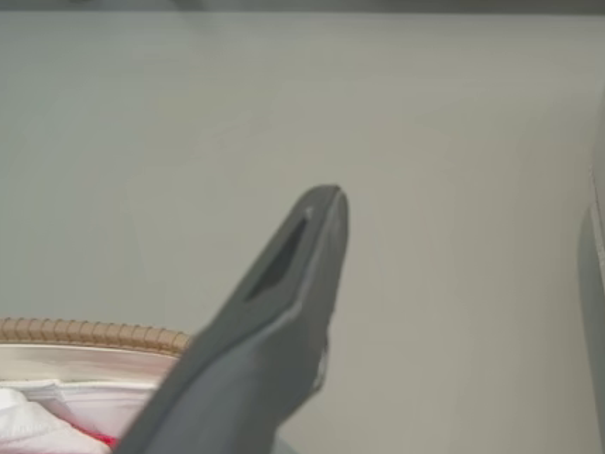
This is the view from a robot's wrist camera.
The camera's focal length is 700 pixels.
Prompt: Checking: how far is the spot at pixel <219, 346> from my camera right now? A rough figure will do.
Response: Approximately 9 cm.

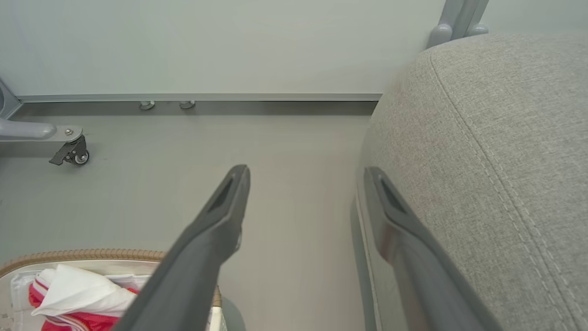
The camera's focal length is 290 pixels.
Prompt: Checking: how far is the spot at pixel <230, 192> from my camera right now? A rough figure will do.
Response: Approximately 10 cm.

